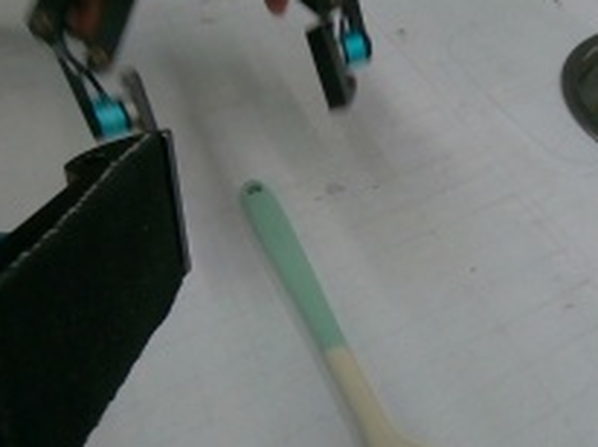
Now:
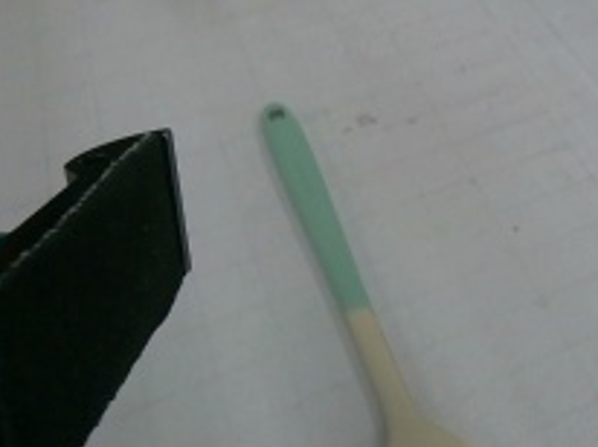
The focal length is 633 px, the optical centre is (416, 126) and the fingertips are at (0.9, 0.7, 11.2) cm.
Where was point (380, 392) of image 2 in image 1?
[360, 419]
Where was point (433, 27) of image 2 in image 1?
[389, 107]
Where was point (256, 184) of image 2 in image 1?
[239, 250]
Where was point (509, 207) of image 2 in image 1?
[465, 252]
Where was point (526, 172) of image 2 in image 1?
[479, 221]
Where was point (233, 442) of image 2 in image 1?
out of view
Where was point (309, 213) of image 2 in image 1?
[287, 271]
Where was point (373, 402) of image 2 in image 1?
[354, 428]
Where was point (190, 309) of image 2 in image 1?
[183, 361]
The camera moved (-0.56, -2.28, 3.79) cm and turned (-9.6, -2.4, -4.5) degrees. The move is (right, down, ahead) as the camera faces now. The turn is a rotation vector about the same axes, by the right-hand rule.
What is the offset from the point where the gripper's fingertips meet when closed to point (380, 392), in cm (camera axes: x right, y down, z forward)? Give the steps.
In image 1: (360, 419)
Lens distortion: small
Corrected for the turn = (360, 419) rotated by (9.6, 2.4, 4.5) degrees = (372, 294)
Parallax in y = 294 - 392 = -98 px
Pixels from centre = 294 - 126 = 168 px
Depth = (focal length * move down - pixels from centre * move ahead) / parallax = (633 * (-2.28) - 168 * 3.79) / (-98) = (-1443.24 - 636.72) / (-98) = -2079.96 / (-98) = 21.2 cm
Right of the camera = (x - centre x) * depth / focal length = (380 - 416) * 21.2 / 633 = -1.2 cm
Down from the camera = (y - centre y) * depth / focal length = (392 - 126) * 21.2 / 633 = 8.9 cm
From the fingertips = (right, down, depth) - fingertips = (-1.2, 8.9, 21.2) - (0.9, 0.7, 11.2) = (-2.1, 8.2, 10.0) cm
Between the fingers? no
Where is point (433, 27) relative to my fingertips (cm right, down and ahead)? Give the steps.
In image 1: (389, 107)
Lens distortion: small
Corrected for the turn = (389, 107) rotated by (9.6, 2.4, 4.5) degrees = (421, -2)
Parallax in y = -2 - 27 = -29 px
Pixels from centre = -2 - 126 = -128 px
Depth = (focal length * move down - pixels from centre * move ahead) / parallax = (633 * (-2.28) - (-128) * 3.79) / (-29) = (-1443.24 - (-485.12)) / (-29) = -958.12 / (-29) = 33.0 cm
Right of the camera = (x - centre x) * depth / focal length = (433 - 416) * 33.0 / 633 = 0.9 cm
Down from the camera = (y - centre y) * depth / focal length = (27 - 126) * 33.0 / 633 = -5.2 cm
From the fingertips = (right, down, depth) - fingertips = (0.9, -5.2, 33.0) - (0.9, 0.7, 11.2) = (0.0, -5.9, 21.8) cm
Between the fingers? no
